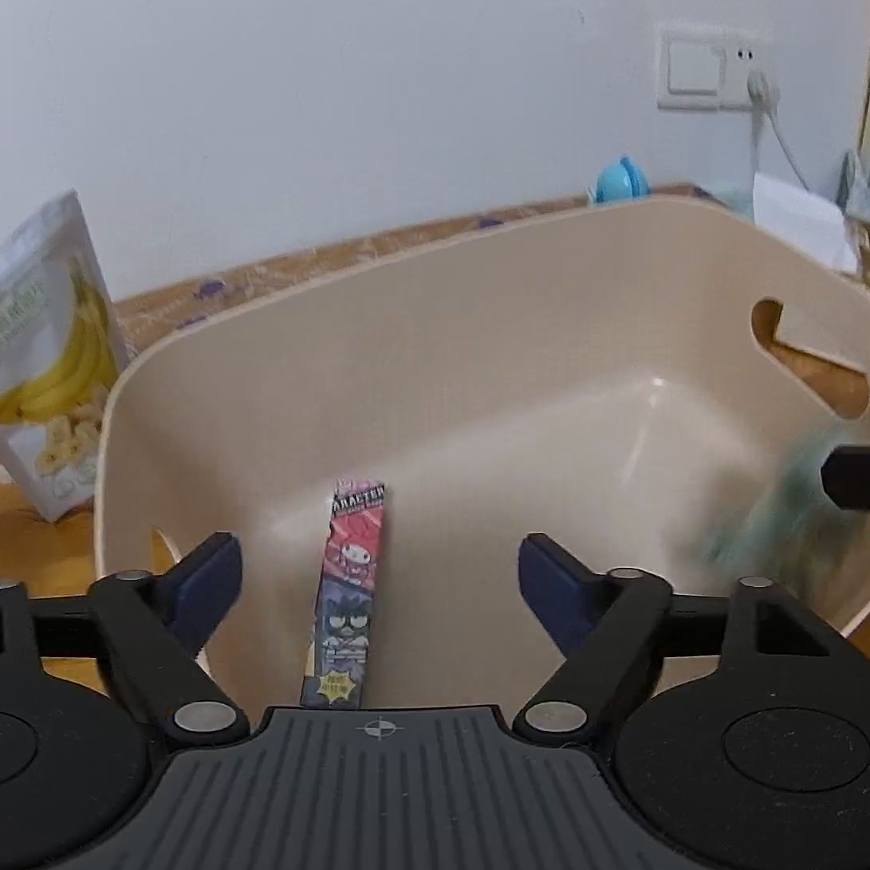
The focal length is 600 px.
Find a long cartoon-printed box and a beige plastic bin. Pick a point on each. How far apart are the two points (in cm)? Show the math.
Long cartoon-printed box: pixel (348, 588), depth: about 23.6 cm
Beige plastic bin: pixel (464, 278), depth: about 25.9 cm
Difference in the image plane: about 14.0 cm
Depth difference = 25.9 - 23.6 = 2.3 cm
Straight-line distance = sqrt(difference in the image plane^2 + depth difference^2) = sqrt(14.0^2 + 2.3^2) = 14.2 cm
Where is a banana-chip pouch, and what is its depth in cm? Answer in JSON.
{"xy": [25, 349], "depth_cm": 26.5}
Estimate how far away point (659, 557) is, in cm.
24.9
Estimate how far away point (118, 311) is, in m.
0.478
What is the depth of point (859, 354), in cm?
19.9
